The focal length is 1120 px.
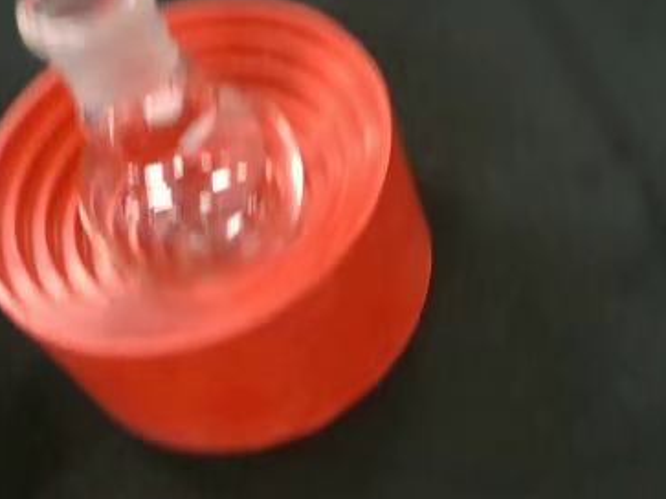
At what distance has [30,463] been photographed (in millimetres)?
261

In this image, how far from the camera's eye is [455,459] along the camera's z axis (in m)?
0.242

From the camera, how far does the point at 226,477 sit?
250mm

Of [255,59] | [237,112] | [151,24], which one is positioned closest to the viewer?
[151,24]

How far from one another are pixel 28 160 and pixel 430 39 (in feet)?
0.372

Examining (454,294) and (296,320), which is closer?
(296,320)

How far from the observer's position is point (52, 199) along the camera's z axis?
0.252 m

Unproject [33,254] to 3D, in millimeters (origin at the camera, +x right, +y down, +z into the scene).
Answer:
(-66, 1, 243)

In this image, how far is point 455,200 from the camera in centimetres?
27.4

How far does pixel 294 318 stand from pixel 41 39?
0.233 feet

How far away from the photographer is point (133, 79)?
0.211 meters

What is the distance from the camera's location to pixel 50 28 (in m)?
0.201

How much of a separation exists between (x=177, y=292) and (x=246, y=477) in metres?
0.044

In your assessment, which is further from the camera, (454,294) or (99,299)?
(454,294)

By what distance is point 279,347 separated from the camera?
0.726ft

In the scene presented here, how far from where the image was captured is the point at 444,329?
25.7cm

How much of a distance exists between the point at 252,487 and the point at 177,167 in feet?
0.238

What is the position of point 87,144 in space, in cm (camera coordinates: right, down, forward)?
(-5.1, -2.2, 23.0)

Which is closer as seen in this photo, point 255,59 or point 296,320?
point 296,320

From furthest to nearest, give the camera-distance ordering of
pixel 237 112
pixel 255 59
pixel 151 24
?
pixel 255 59 > pixel 237 112 > pixel 151 24

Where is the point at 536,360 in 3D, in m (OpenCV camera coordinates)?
(0.044, 0.024, 0.250)

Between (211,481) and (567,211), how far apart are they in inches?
4.04

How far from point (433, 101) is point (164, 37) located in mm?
97
